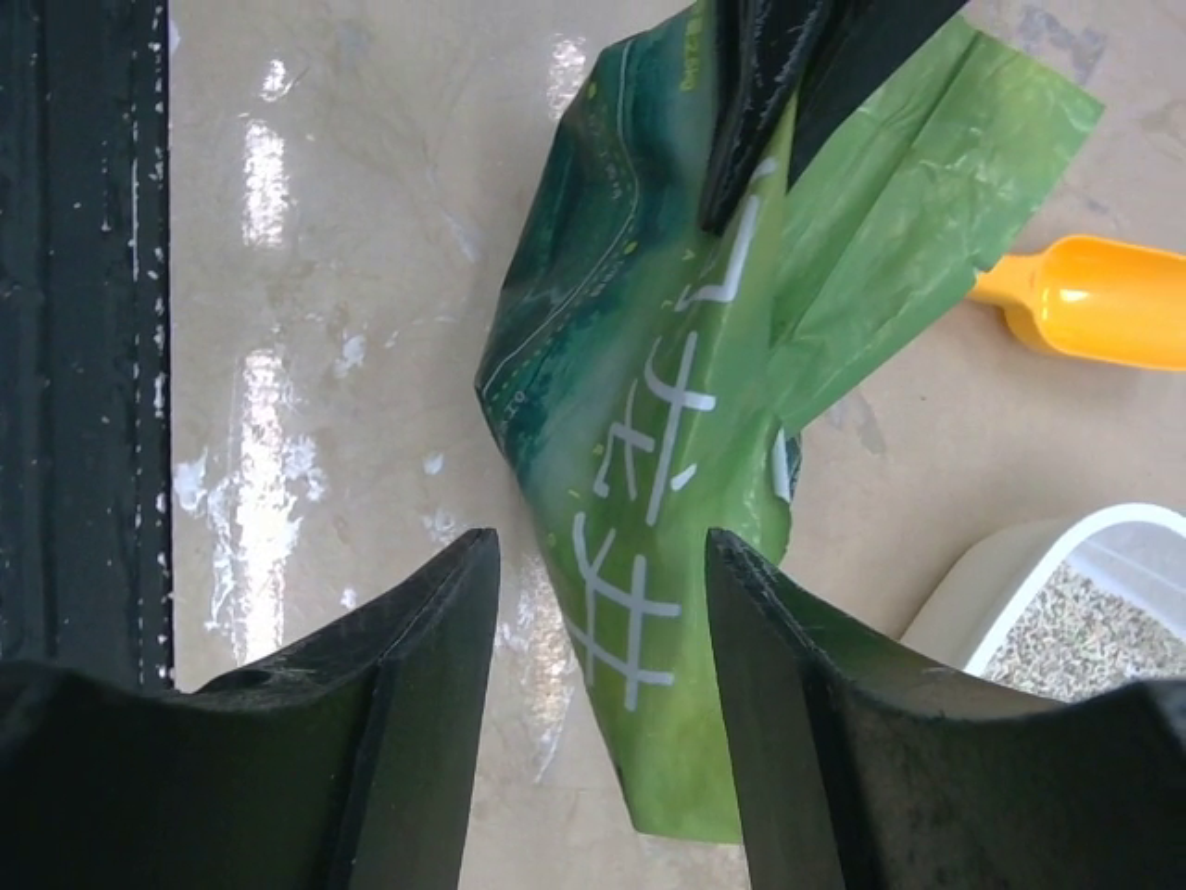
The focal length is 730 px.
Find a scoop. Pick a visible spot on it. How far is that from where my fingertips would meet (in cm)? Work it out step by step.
Where the fingertips would meet: at (600, 544), depth ≈ 14.9 cm
Scoop: at (1094, 297), depth ≈ 36.1 cm
Ahead = object depth − fingertip depth = 36.1 − 14.9 = 21.2 cm
Right of the fingertips ≈ 24.5 cm
Down from the fingertips ≈ -9.7 cm
Total distance = √(ahead² + right² + down²) = √(21.2² + 24.5² + (-9.7)²) = 33.8 cm
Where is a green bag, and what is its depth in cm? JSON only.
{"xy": [660, 360], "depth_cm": 16.5}
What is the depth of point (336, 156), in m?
0.31
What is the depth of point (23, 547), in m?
0.29
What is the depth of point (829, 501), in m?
0.38
